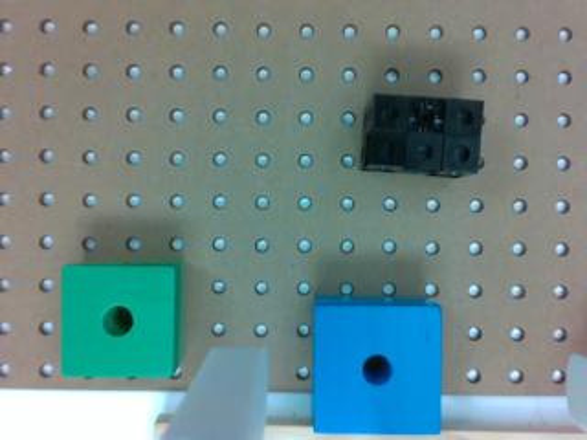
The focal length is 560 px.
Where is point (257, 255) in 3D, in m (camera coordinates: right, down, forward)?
(-0.022, 0.022, 0.334)

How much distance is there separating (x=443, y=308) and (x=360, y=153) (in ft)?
0.345

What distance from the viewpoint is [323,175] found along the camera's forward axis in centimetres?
33.4

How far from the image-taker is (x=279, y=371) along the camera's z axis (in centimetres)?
33.6

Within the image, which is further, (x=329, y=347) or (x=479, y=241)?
(x=479, y=241)

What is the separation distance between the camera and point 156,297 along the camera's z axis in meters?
0.304

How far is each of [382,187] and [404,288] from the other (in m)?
0.062

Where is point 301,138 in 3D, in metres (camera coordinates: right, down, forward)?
(0.004, -0.048, 0.333)

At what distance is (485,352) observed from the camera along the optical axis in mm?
337

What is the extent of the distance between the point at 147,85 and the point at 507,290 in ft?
0.804

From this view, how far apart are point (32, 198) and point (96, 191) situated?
38mm

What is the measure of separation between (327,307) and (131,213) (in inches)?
5.07

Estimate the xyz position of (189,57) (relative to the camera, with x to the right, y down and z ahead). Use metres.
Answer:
(-0.062, -0.095, 0.333)

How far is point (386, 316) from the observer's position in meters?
0.305

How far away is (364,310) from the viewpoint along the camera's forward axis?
30.4 cm

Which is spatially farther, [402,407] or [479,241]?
[479,241]

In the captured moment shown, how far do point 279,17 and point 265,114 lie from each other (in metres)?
0.057

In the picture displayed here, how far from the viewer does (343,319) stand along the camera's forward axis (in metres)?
0.304

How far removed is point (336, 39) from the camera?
33.3cm

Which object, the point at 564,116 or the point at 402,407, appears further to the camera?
the point at 564,116

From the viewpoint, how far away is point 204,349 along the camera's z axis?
0.335 meters
